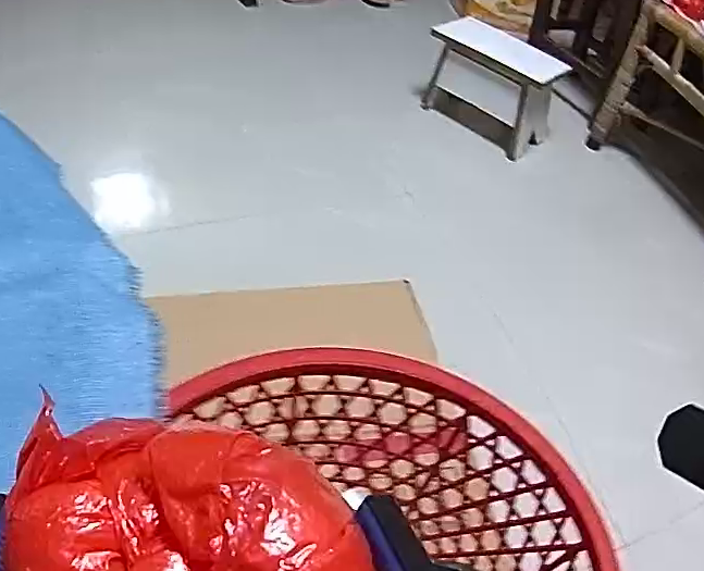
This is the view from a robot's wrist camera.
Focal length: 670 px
nearest to cam (the surface at (555, 345)|the surface at (184, 476)) = The surface at (184, 476)
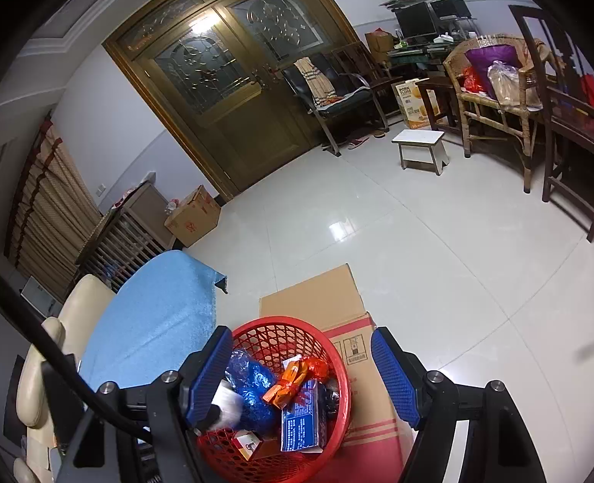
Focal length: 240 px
nearest to cam (the surface at (367, 216)|the surface at (134, 226)) = The surface at (367, 216)
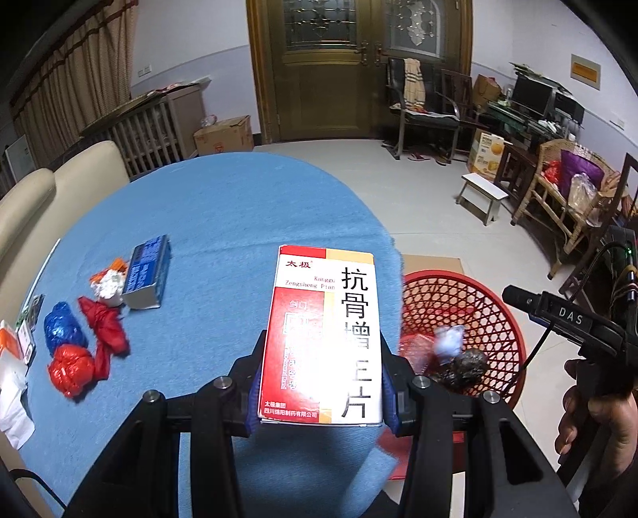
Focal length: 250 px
nearest to cam (the surface at (176, 204)|the surface at (187, 332)) = The surface at (187, 332)
